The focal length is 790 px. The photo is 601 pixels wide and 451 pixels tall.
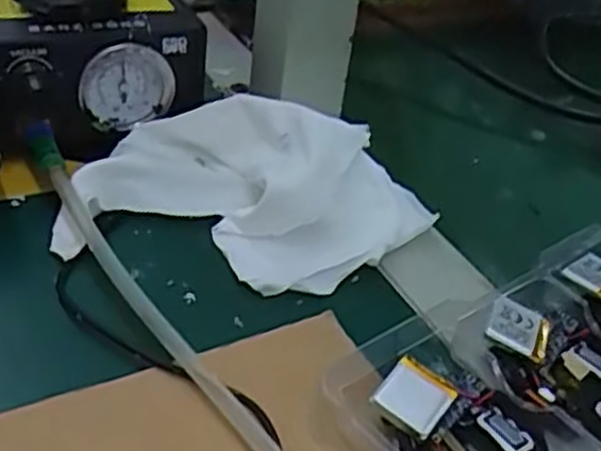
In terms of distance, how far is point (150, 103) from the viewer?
15.30 inches

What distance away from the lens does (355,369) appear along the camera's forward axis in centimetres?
26.2

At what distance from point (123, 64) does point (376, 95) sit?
30.1cm

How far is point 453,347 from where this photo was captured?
29.5 centimetres

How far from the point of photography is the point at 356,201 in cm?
35.1

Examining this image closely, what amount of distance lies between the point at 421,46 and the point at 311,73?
0.767 ft

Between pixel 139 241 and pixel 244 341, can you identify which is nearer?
pixel 244 341

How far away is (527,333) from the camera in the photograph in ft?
0.952

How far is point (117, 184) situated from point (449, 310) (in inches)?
6.07

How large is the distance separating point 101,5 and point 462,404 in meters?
0.244

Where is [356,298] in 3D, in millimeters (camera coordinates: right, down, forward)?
(24, 30, 329)

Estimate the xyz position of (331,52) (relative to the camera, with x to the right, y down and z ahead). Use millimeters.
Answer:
(16, -88, 400)

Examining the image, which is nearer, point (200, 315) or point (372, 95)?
point (200, 315)

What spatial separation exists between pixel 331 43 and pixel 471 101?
11.01 inches

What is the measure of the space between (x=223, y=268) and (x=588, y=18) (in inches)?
17.49

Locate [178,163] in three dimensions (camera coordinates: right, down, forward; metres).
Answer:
(-0.057, -0.029, 0.367)

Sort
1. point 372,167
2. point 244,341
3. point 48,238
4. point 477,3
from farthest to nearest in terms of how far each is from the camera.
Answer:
point 477,3 > point 372,167 > point 48,238 > point 244,341

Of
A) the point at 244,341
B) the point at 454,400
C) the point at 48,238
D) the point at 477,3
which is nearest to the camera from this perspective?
the point at 454,400

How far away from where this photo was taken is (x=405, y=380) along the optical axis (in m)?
0.258

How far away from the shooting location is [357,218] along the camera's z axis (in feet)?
1.139

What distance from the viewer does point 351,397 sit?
25.5 cm

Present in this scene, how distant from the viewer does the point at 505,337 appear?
0.942 feet

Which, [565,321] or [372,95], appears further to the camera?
[372,95]
